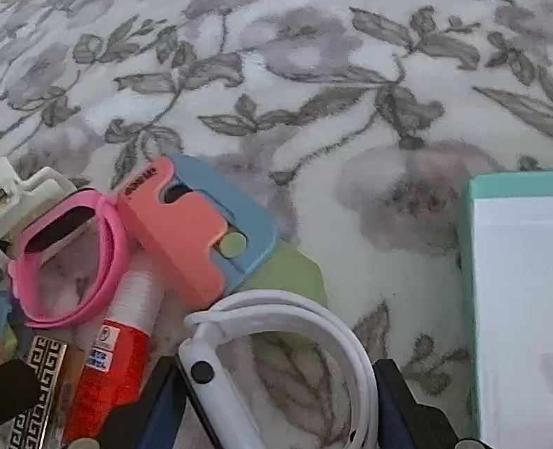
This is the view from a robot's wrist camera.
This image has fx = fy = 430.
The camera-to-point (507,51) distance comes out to 204 mm.
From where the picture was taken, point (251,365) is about 150 mm away.
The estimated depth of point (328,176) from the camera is 183 mm.
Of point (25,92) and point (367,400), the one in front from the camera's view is point (367,400).
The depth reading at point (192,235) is 159 mm.
